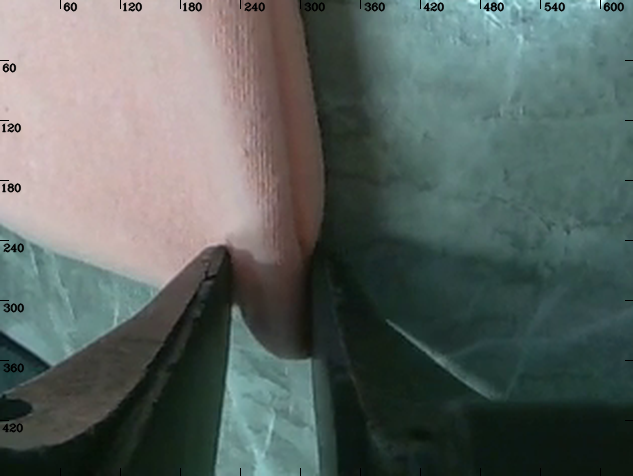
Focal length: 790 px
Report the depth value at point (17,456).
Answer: 1.8 inches
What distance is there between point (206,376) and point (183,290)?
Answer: 0.6 inches
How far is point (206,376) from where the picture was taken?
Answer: 5.0 inches
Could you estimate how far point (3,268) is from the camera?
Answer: 10.9 inches
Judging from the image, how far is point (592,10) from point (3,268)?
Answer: 9.2 inches
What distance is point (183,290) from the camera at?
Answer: 4.7 inches
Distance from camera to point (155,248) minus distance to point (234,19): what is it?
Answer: 2.0 inches
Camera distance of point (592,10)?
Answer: 3.8 inches
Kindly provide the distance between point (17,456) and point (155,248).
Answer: 5.0 inches
